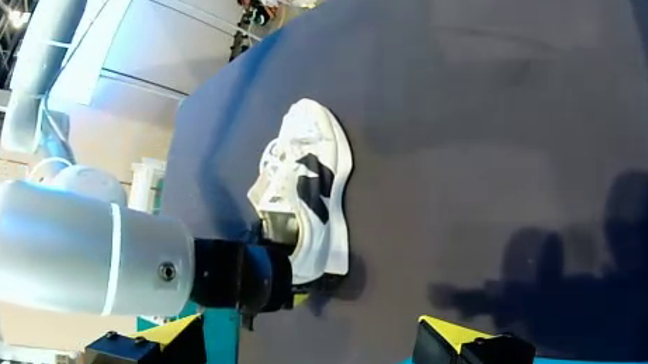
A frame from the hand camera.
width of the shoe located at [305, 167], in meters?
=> 0.131 meters
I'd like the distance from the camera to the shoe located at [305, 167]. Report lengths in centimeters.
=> 39.8 centimeters
